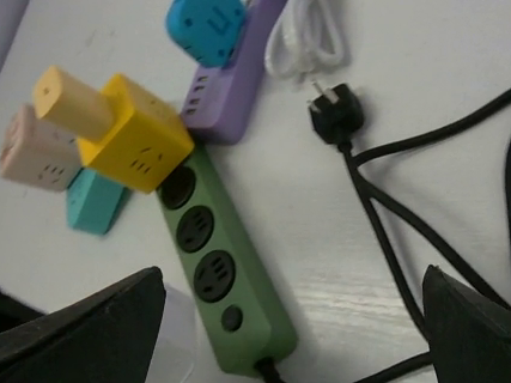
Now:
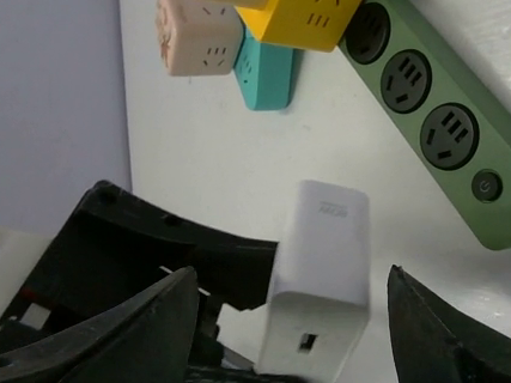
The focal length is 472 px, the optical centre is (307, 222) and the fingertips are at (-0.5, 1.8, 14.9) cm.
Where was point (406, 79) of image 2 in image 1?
[195, 226]
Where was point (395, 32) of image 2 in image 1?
[197, 191]
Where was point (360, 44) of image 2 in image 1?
[171, 194]
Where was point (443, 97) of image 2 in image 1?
[217, 245]
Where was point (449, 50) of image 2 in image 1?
[234, 216]
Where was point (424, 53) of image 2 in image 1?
[212, 210]
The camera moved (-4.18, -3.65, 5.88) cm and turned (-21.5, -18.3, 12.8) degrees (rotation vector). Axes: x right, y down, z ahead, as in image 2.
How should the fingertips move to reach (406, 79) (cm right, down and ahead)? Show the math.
In image 1: (195, 226)
Lens distortion: small
With the camera's turn undone = (195, 226) rotated by (21.5, 18.3, -12.8) degrees = (329, 52)
Parallax in x = 329 − 406 = -77 px
Pixels from centre = 329 − 307 = 22 px
Depth = (focal length × move right − pixels from centre × move ahead) ÷ parallax = (472 × (-4.18) − 22 × 5.88) ÷ (-77) = (-1972.96 − 129.36) ÷ (-77) = -2102.32 ÷ (-77) = 27.3 cm
Right of the camera = (x − centre x) × depth ÷ focal length = (406 − 307) × 27.3 ÷ 472 = 5.7 cm
Down from the camera = (y − centre y) × depth ÷ focal length = (79 − 222) × 27.3 ÷ 472 = -8.3 cm
From the fingertips = (right, down, depth) − fingertips = (5.7, -8.3, 27.3) − (-0.5, 1.8, 14.9) = (6.2, -10.1, 12.4) cm
Would closing now pinch that exact spot? no
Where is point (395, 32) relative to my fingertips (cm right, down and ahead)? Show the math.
In image 1: (197, 191)
Lens distortion: small
With the camera's turn undone = (197, 191) rotated by (21.5, 18.3, -12.8) degrees = (322, 13)
Parallax in x = 322 − 395 = -73 px
Pixels from centre = 322 − 307 = 15 px
Depth = (focal length × move right − pixels from centre × move ahead) ÷ parallax = (472 × (-4.18) − 15 × 5.88) ÷ (-73) = (-1972.96 − 88.2) ÷ (-73) = -2061.16 ÷ (-73) = 28.2 cm
Right of the camera = (x − centre x) × depth ÷ focal length = (395 − 307) × 28.2 ÷ 472 = 5.3 cm
Down from the camera = (y − centre y) × depth ÷ focal length = (32 − 222) × 28.2 ÷ 472 = -11.4 cm
From the fingertips = (right, down, depth) − fingertips = (5.3, -11.4, 28.2) − (-0.5, 1.8, 14.9) = (5.8, -13.2, 13.3) cm
Would closing now pinch that exact spot? no
